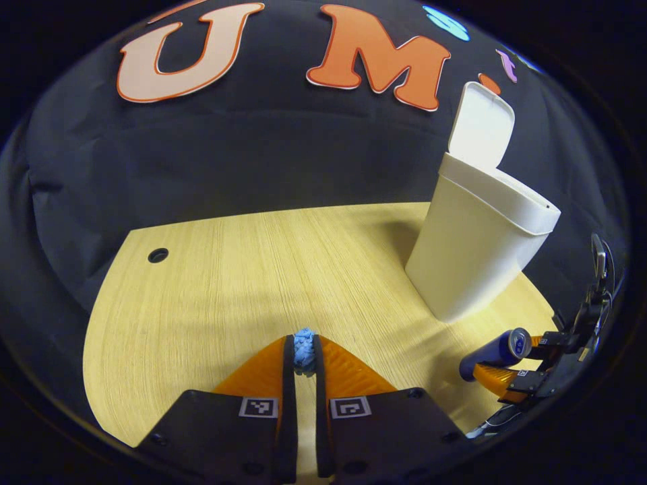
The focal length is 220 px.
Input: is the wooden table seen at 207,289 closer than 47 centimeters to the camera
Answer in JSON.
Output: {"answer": true}
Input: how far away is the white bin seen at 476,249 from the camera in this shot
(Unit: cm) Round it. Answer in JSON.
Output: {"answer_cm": 27}
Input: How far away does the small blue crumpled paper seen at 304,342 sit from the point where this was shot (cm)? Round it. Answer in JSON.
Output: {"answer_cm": 13}
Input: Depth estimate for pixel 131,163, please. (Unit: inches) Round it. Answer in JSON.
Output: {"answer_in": 12}
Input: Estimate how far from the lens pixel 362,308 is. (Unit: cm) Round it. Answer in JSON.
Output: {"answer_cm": 36}
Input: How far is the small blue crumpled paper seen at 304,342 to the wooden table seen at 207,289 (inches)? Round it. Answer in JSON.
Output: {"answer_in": 12}
